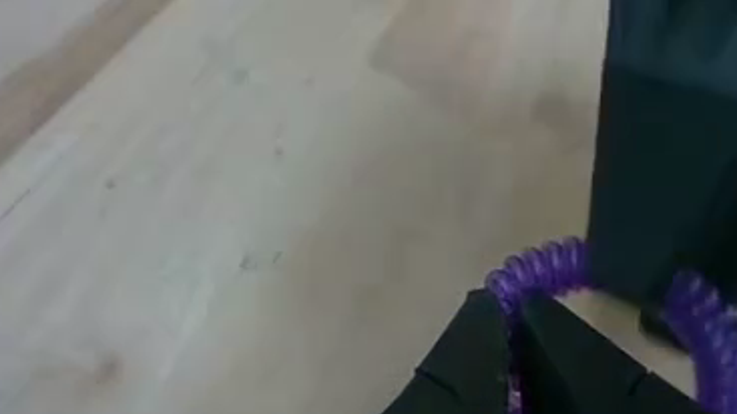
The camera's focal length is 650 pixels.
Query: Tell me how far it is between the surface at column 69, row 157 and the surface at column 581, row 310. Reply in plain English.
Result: 10.9 cm or so.
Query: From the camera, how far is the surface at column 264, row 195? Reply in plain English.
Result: That's 13.4 cm.
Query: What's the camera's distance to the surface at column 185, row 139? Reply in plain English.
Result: Estimated at 13.5 cm.
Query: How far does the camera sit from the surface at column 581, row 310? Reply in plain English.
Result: 14.3 cm from the camera.
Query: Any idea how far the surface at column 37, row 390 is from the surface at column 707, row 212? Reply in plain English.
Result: approx 10.5 cm
